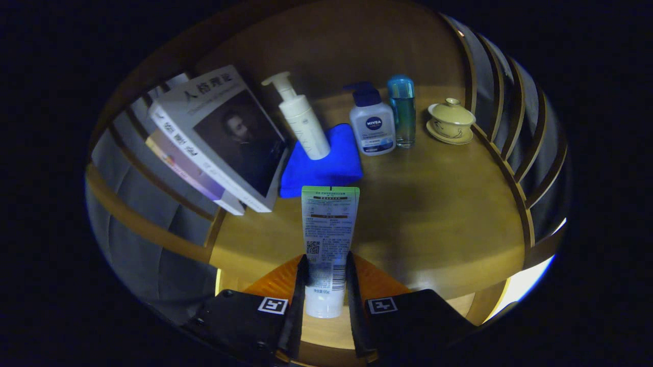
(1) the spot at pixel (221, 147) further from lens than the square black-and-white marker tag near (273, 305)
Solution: yes
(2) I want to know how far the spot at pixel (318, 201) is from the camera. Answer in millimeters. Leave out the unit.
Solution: 119
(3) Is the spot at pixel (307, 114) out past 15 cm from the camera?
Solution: yes
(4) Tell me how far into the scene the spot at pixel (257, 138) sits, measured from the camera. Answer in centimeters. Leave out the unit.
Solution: 24.2
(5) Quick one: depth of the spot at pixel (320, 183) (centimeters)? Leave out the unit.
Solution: 25.3
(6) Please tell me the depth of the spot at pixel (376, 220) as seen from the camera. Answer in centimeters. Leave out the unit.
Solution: 20.2
